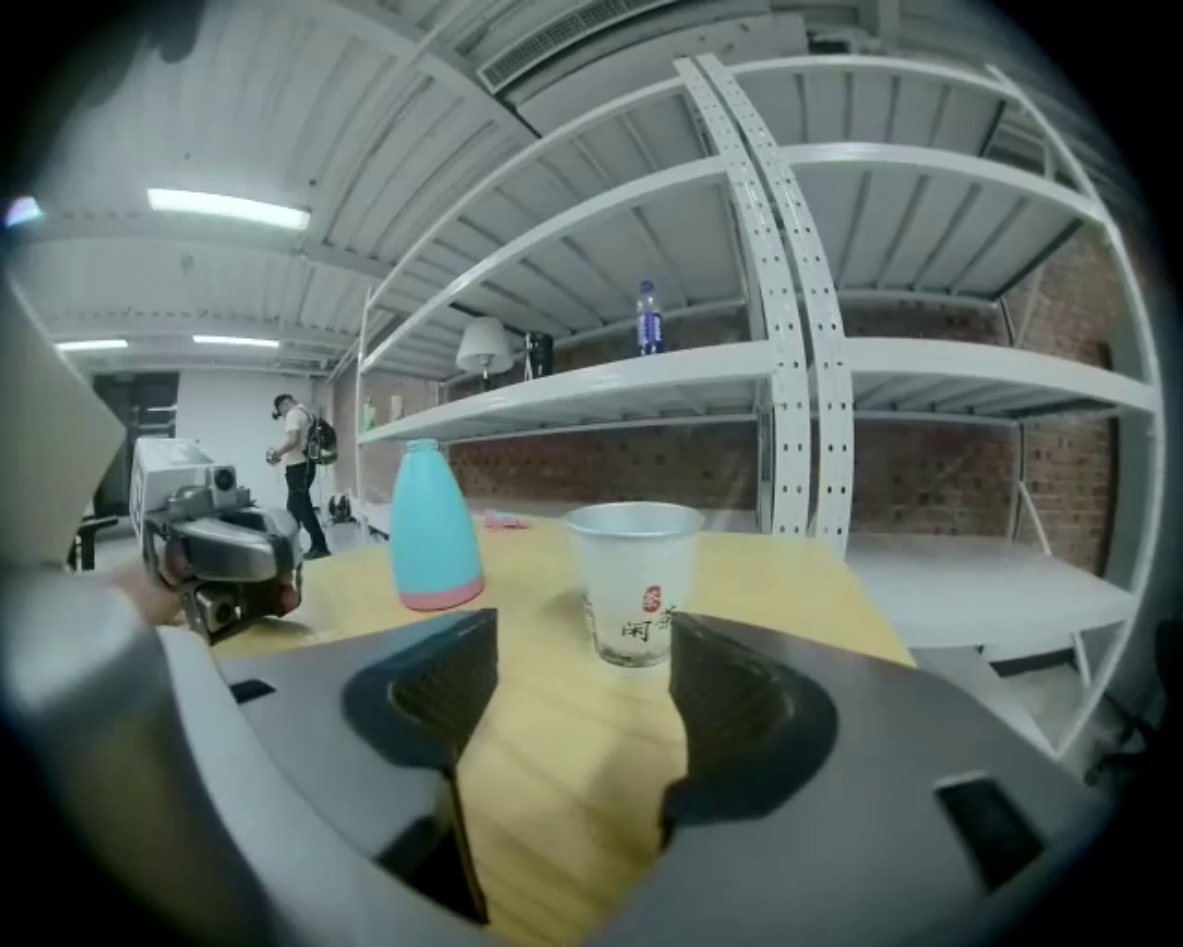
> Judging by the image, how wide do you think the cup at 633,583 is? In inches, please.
2.2
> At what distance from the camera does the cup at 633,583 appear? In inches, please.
4.9
